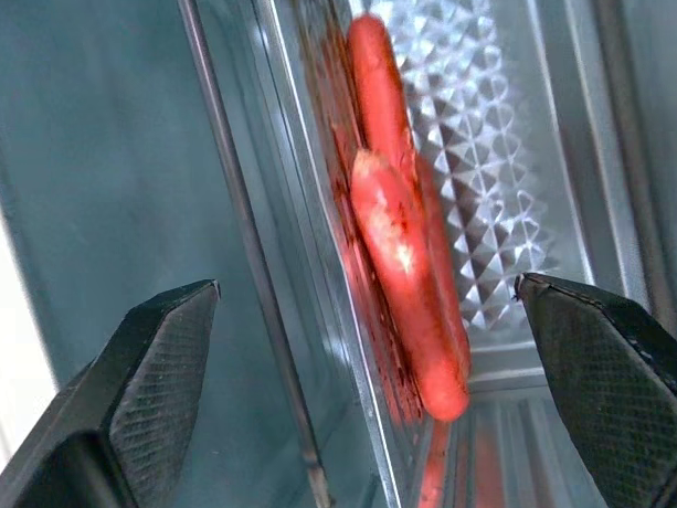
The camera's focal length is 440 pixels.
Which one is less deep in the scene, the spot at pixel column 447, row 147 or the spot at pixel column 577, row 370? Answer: spot at pixel column 577, row 370
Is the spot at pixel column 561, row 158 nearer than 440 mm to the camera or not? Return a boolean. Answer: true
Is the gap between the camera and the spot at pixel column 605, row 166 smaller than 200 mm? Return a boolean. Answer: false
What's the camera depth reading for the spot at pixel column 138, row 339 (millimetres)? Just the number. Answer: 68
